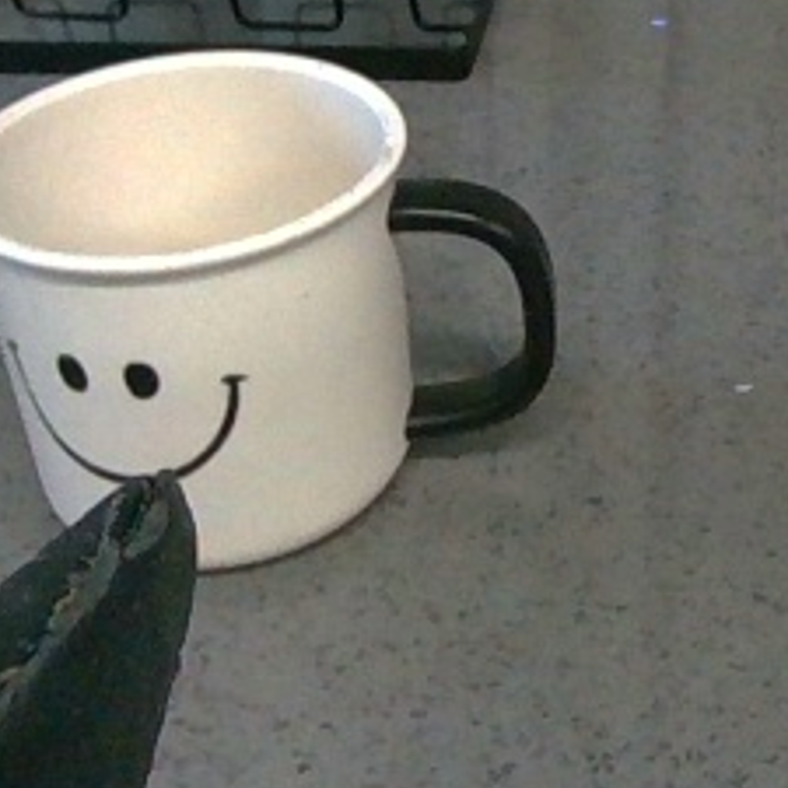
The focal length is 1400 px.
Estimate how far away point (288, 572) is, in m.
0.302
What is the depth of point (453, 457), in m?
0.335
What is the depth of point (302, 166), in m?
0.329
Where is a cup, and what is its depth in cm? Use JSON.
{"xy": [183, 222], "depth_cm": 33.6}
